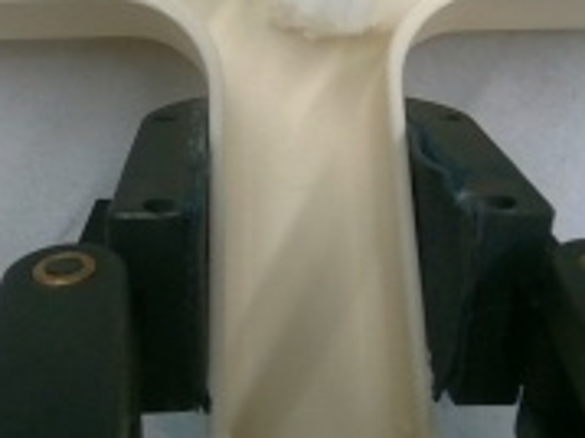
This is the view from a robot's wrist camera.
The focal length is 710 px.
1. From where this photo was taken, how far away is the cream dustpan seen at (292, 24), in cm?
10.3
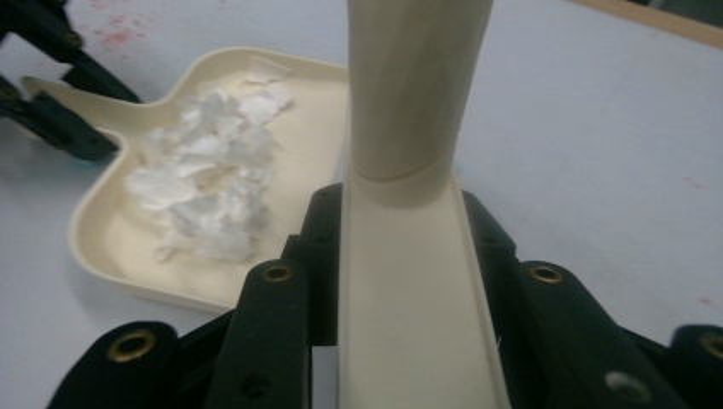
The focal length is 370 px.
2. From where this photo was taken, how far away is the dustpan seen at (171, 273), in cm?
17.3
